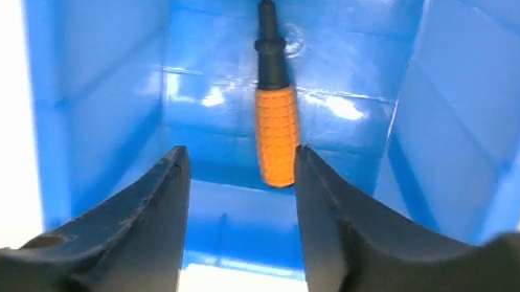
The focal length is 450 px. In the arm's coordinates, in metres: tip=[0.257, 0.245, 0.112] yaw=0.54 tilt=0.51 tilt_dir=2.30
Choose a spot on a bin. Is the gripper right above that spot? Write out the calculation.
Bin: at (96, 37)
Spot straight below the gripper: (263, 75)
Offset right in the picture ≈ -0.053 m
Offset up in the picture ≈ 0.036 m
Picture right, in the arm's axes = (cos(yaw), sin(yaw)) = (cos(0.54), sin(0.54)) = (0.858, 0.514)
Picture up, in the arm's axes = (-sin(yaw), cos(yaw)) = (-0.514, 0.858)
Move = offset right × picture right + offset up × picture up = -0.053 × (0.858, 0.514) + 0.036 × (-0.514, 0.858) = (-0.064, 0.004) m
Goal = tip + move = (0.257, 0.245) + (-0.064, 0.004) = (0.193, 0.249) m
Distance to move = √((-0.064)² + 0.004²) = 0.064 m
Lined up (within 0.02 m)? 0.064 ≥ 0.02, so no
